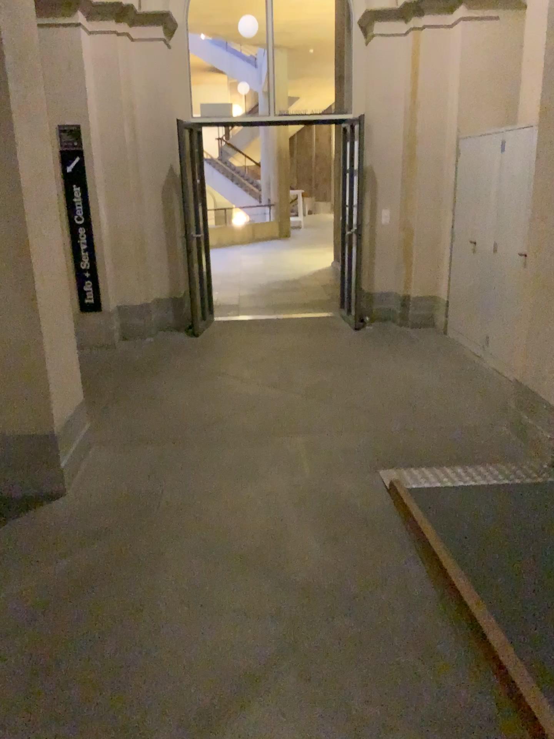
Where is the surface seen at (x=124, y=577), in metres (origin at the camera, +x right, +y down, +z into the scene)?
(-0.63, 0.89, 2.54)

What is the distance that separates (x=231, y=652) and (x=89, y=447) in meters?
1.98

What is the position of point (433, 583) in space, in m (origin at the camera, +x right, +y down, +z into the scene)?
(0.61, 0.86, 2.38)

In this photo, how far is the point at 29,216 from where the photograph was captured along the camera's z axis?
2939mm

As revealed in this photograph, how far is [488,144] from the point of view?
4879mm

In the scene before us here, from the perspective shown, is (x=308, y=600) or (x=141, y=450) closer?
(x=308, y=600)

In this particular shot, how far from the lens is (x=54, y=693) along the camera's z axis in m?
1.97

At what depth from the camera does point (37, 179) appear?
9.85 feet

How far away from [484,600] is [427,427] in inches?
71.1

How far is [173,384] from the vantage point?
4898 millimetres

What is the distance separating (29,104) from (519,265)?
3440 mm

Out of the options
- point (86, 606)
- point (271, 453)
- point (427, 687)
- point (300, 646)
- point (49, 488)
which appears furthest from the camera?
point (271, 453)

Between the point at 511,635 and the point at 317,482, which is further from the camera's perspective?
the point at 317,482

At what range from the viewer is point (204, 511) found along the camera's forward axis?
9.98 feet

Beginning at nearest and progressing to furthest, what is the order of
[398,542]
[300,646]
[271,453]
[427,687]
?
[427,687]
[300,646]
[398,542]
[271,453]

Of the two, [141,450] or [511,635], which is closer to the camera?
[511,635]

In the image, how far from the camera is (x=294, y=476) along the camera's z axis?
3.38 metres

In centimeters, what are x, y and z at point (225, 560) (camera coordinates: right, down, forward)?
(-22, 85, 264)

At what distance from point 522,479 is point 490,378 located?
5.57 feet

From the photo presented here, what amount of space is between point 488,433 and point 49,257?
276cm

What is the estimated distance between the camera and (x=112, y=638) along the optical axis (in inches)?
86.8

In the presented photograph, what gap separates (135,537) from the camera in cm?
283

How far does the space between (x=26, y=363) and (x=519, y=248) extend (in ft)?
11.4
